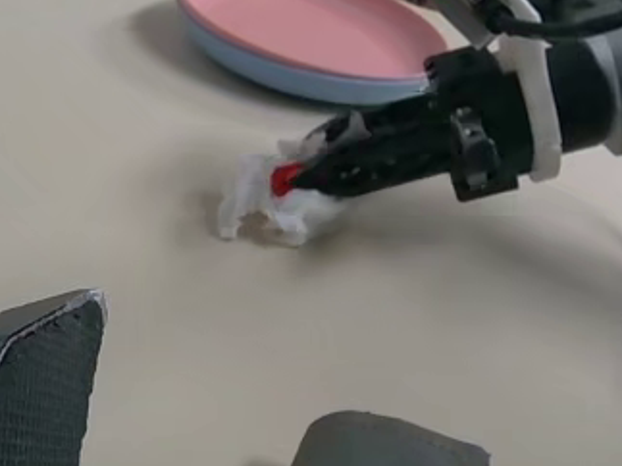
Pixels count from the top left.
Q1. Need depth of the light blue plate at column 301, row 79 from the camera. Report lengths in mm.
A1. about 458 millimeters

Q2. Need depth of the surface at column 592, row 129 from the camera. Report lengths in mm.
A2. about 322 millimeters

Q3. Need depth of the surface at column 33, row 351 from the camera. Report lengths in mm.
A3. about 80 millimeters

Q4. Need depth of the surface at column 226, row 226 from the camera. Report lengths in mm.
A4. about 332 millimeters

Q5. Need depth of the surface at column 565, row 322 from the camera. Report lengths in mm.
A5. about 330 millimeters

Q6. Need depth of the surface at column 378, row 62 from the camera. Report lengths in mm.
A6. about 546 millimeters

